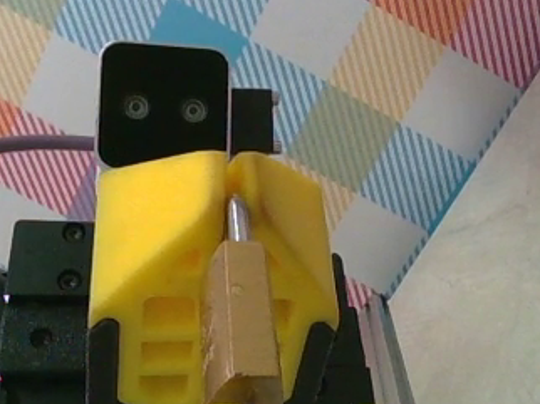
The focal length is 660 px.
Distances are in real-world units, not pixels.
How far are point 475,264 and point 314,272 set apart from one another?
443 mm

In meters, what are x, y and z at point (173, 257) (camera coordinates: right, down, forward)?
(-0.017, 0.010, 0.115)

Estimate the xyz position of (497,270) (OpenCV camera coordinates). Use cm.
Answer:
(17.1, 5.2, 49.1)

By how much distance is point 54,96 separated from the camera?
67.5 centimetres

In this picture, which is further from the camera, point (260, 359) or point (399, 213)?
point (399, 213)

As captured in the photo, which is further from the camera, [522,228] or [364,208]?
[364,208]

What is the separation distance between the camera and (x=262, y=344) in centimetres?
9.2

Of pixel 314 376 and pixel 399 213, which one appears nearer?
pixel 314 376

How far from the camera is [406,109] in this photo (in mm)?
662

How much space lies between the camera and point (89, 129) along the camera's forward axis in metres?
0.68

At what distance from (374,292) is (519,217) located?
0.833 ft

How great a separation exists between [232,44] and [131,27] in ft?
0.33

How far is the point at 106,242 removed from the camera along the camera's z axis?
126 millimetres

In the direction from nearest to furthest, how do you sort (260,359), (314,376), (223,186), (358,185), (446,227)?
(260,359), (223,186), (314,376), (446,227), (358,185)

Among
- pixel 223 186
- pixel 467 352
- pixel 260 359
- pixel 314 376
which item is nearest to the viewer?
pixel 260 359

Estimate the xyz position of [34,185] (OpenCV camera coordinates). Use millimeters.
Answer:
(-250, -18, 704)

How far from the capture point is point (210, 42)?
25.60 inches

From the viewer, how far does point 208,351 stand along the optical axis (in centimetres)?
10.0

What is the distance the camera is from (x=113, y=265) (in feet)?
0.40

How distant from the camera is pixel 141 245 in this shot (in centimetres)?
12.0

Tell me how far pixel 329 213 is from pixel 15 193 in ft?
1.10

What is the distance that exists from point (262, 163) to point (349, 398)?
8.8cm
